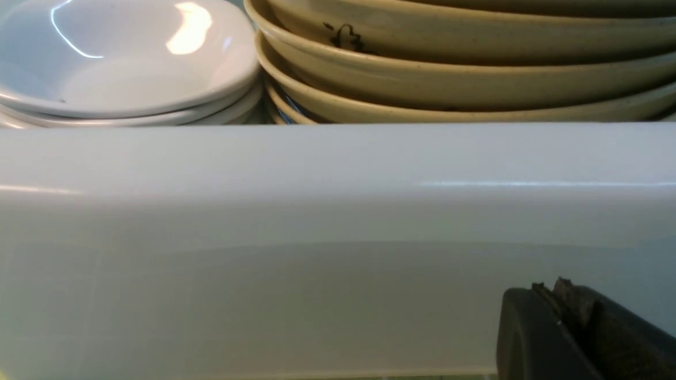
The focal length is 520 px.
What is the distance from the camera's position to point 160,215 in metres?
0.134

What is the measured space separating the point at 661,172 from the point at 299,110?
137mm

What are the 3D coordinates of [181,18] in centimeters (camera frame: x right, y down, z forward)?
(-9.2, -10.1, 31.0)

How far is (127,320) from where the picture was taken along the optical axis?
17.2 centimetres

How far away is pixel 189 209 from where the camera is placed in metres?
0.132

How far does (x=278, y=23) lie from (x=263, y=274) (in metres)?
0.106

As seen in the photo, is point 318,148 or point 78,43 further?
point 78,43

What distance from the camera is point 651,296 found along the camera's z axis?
0.164 metres

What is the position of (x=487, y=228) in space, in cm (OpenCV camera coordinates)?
(4.1, 1.1, 14.1)

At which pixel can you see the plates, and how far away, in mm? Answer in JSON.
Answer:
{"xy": [115, 57], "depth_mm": 304}

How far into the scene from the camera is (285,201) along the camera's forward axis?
132 mm

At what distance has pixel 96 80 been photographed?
0.289 meters

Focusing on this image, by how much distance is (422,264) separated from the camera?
0.153m

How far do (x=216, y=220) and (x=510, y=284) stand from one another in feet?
0.300

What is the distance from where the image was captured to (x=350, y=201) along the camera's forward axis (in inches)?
5.23

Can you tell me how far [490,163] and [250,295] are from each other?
0.273 feet

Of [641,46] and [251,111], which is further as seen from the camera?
[251,111]

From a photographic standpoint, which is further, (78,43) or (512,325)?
(78,43)
